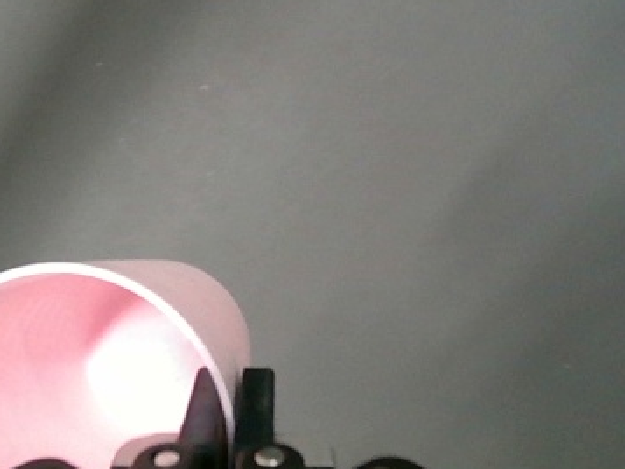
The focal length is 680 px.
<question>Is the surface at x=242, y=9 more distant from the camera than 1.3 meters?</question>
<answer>no</answer>
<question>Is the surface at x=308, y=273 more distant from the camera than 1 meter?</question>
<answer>no</answer>
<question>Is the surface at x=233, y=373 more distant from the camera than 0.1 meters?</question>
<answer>yes</answer>
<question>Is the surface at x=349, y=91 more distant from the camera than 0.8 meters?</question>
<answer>no</answer>
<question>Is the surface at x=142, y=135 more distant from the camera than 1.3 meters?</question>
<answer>no</answer>
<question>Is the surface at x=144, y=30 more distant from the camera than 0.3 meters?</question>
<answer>yes</answer>
